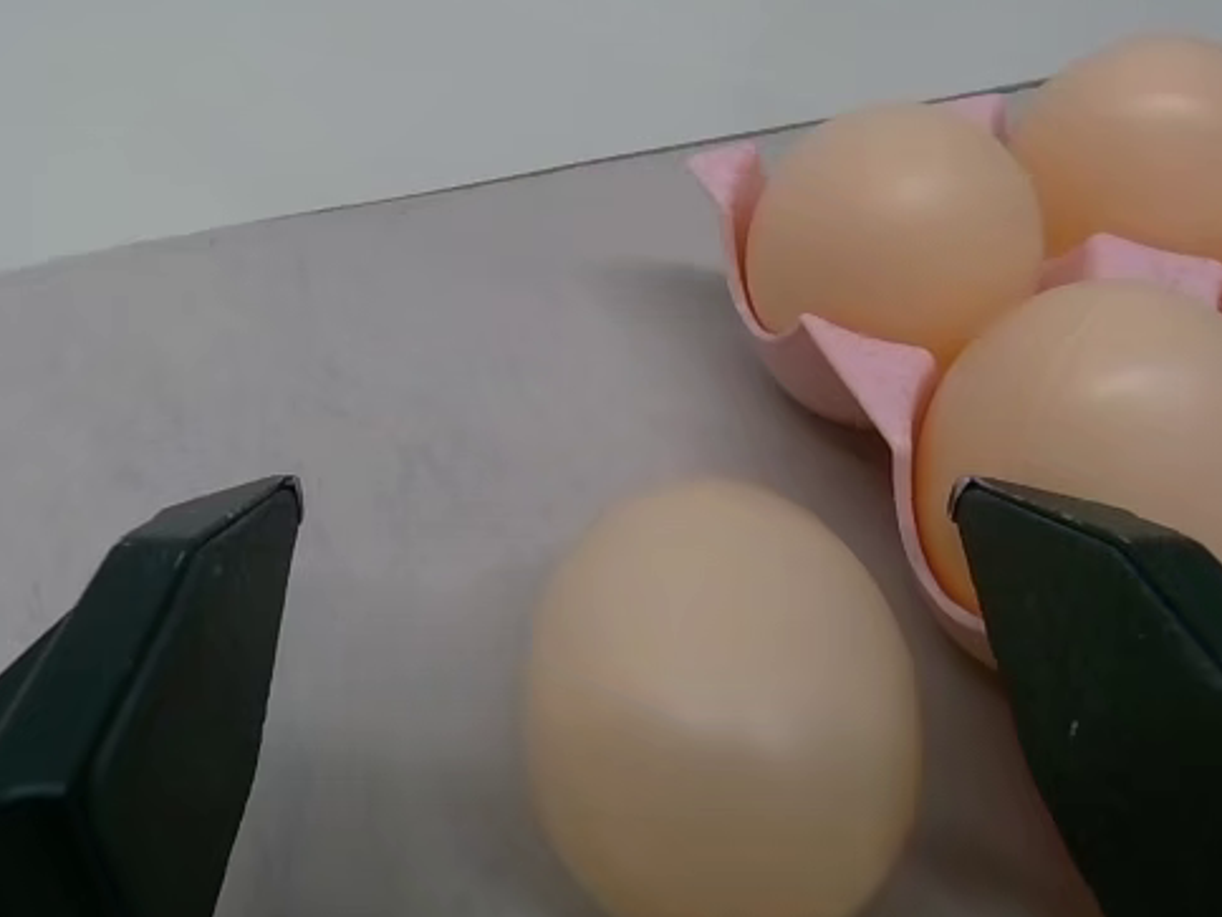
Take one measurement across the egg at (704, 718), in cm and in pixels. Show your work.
Physical size: about 3.9 cm
Edges: (526, 718), (917, 718)
Size in the image = 917 - 526 = 391 px
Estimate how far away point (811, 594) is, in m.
0.09
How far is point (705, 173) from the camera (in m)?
0.14
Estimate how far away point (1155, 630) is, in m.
0.07
